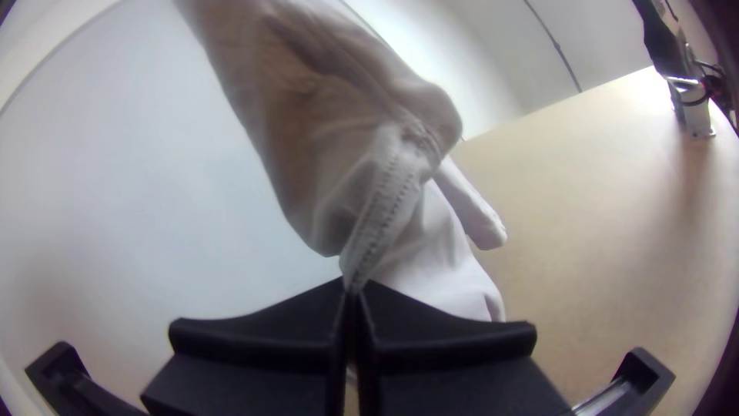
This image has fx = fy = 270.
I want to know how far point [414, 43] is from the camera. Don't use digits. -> forty-one inches
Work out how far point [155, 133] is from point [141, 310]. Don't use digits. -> seventeen inches
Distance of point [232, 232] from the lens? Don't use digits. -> twenty-two inches
